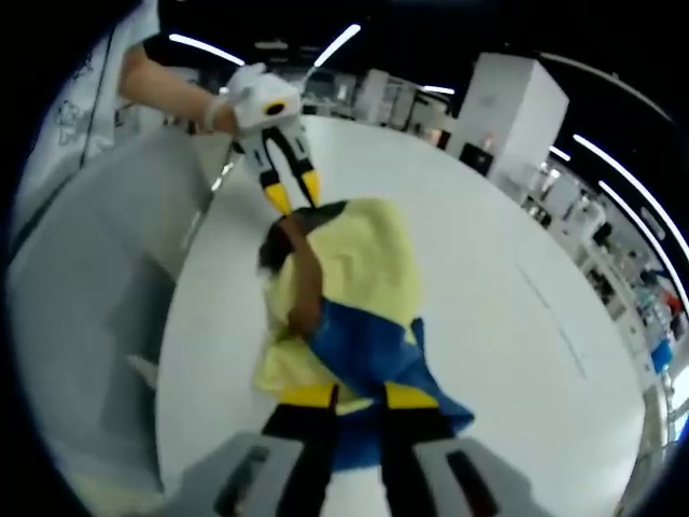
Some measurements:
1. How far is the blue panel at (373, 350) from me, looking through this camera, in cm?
13.4
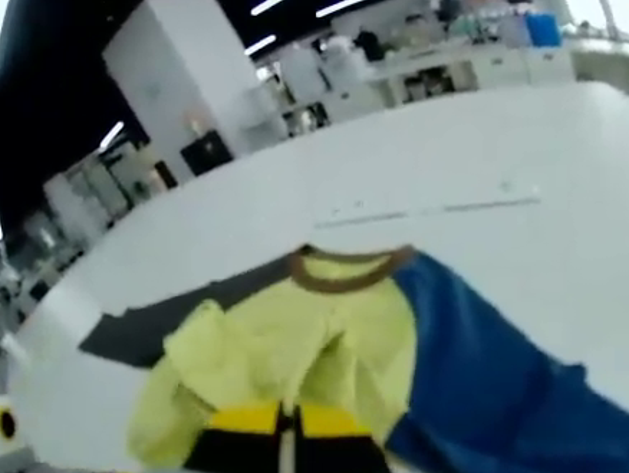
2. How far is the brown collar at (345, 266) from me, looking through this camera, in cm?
31.2
